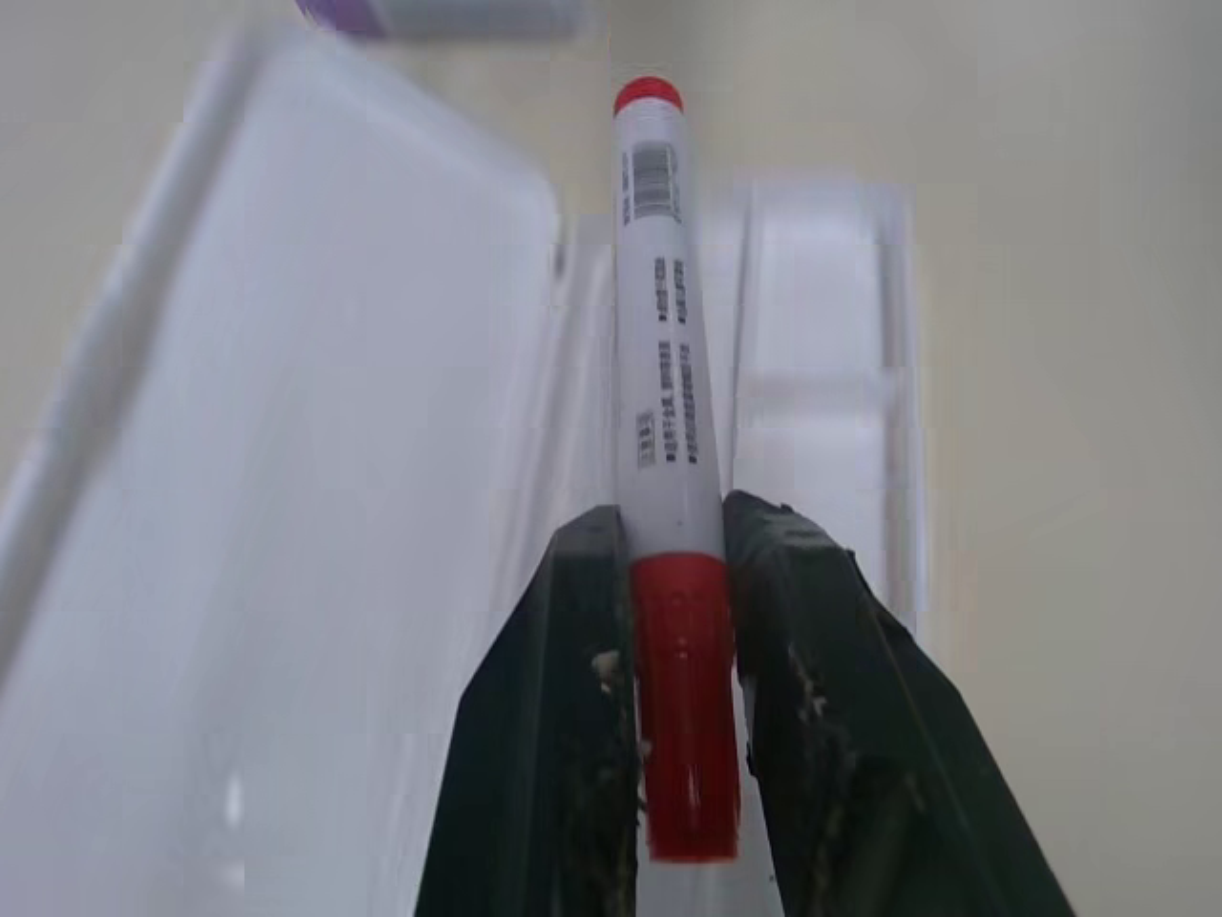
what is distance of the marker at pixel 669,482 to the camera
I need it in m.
Approximately 0.094 m.

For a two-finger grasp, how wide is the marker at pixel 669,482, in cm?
1.3 cm, roughly.

